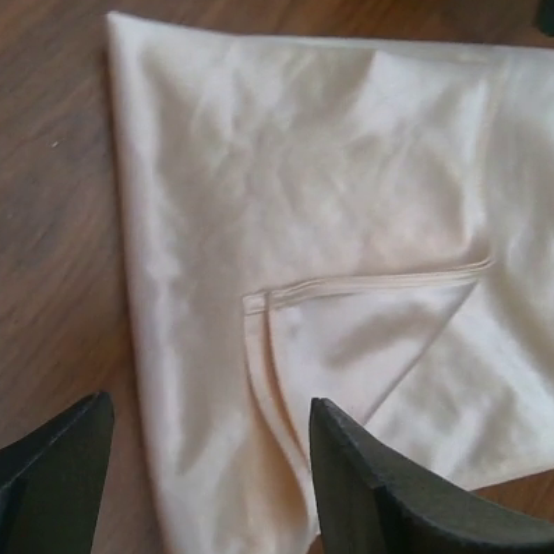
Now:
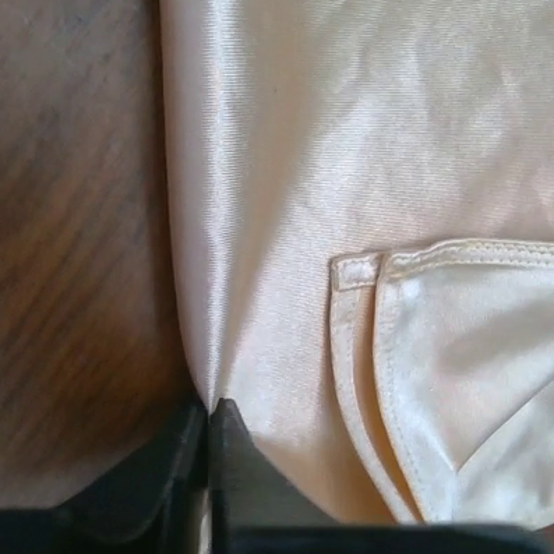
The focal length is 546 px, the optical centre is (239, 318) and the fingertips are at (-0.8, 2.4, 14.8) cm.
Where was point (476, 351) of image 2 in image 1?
[347, 353]
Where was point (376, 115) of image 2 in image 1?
[259, 211]
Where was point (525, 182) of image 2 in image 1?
[366, 241]
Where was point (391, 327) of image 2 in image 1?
[282, 338]
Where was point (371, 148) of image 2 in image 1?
[259, 230]
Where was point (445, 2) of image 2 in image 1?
[290, 148]
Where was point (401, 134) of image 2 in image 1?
[276, 221]
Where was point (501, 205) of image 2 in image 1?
[351, 257]
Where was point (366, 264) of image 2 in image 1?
[260, 298]
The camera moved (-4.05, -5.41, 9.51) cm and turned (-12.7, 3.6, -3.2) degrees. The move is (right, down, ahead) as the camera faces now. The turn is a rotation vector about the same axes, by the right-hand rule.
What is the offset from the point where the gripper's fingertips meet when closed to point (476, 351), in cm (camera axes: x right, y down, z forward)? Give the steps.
Match in image 1: (347, 353)
Lens distortion: small
Corrected for the turn = (347, 353) rotated by (12.7, -3.6, 3.2) degrees = (314, 237)
Parallax in x = 314 - 476 = -162 px
Pixels from centre = 314 - 239 = 75 px
Depth = (focal length * move right - pixels from centre * move ahead) / parallax = (546 * (-4.05) - 75 * 9.51) / (-162) = (-2211.3 - 713.25) / (-162) = -2924.55 / (-162) = 18.1 cm
Right of the camera = (x - centre x) * depth / focal length = (476 - 239) * 18.1 / 546 = 7.9 cm
Down from the camera = (y - centre y) * depth / focal length = (351 - 318) * 18.1 / 546 = 1.1 cm
From the fingertips = (right, down, depth) - fingertips = (7.9, 1.1, 18.1) - (-0.8, 2.4, 14.8) = (8.7, -1.3, 3.3) cm
If I closed now, would that point be between the fingertips? no
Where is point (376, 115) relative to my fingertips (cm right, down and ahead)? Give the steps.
Match in image 1: (259, 211)
Lens distortion: small
Corrected for the turn = (259, 211) rotated by (12.7, -3.6, 3.2) degrees = (235, 78)
Parallax in x = 235 - 376 = -141 px
Pixels from centre = 235 - 239 = -4 px
Depth = (focal length * move right - pixels from centre * move ahead) / parallax = (546 * (-4.05) - (-4) * 9.51) / (-141) = (-2211.3 - (-38.04)) / (-141) = -2173.26 / (-141) = 15.4 cm
Right of the camera = (x - centre x) * depth / focal length = (376 - 239) * 15.4 / 546 = 3.9 cm
Down from the camera = (y - centre y) * depth / focal length = (115 - 318) * 15.4 / 546 = -5.7 cm
From the fingertips = (right, down, depth) - fingertips = (3.9, -5.7, 15.4) - (-0.8, 2.4, 14.8) = (4.7, -8.1, 0.6) cm
If I closed now, would that point be between the fingertips? no
